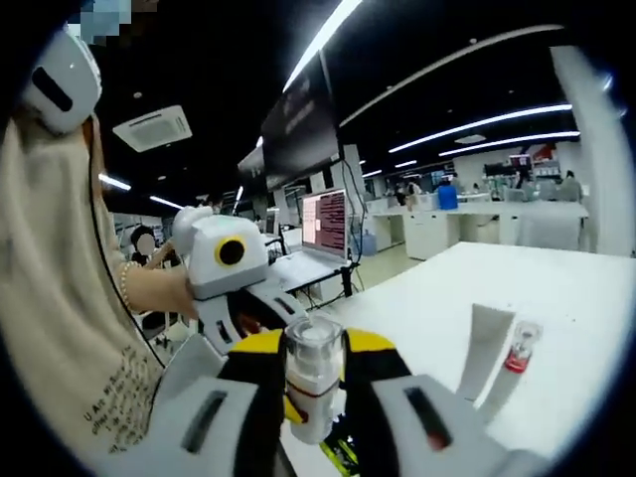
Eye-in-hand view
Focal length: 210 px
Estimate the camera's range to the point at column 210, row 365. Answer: about 25.7 cm
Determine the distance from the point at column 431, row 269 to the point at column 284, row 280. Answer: about 58.1 cm
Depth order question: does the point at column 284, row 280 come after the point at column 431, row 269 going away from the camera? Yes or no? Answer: no
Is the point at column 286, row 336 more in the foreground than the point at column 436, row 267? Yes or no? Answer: yes
